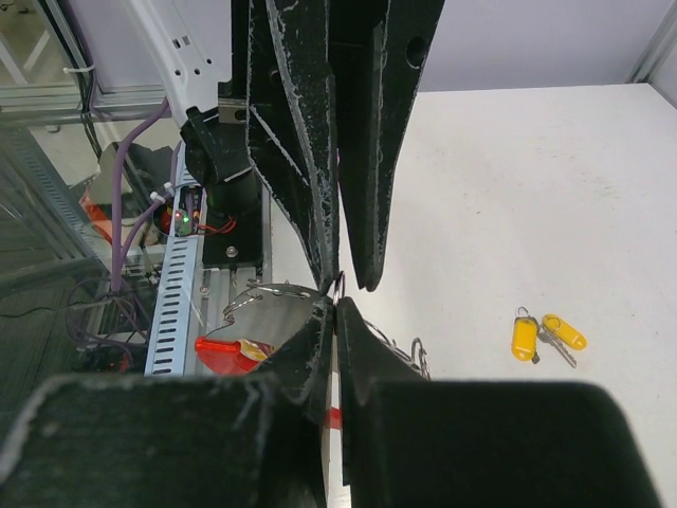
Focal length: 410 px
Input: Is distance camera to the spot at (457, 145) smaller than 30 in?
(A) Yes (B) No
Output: A
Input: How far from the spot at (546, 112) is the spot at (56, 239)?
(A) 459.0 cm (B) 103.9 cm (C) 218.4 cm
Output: B
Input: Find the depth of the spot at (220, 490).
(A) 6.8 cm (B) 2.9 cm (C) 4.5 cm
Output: B
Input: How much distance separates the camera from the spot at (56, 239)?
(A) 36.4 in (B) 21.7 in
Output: A
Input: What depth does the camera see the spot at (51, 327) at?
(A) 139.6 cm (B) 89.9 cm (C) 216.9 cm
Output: B
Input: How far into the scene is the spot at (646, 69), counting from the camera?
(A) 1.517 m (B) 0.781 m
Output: B
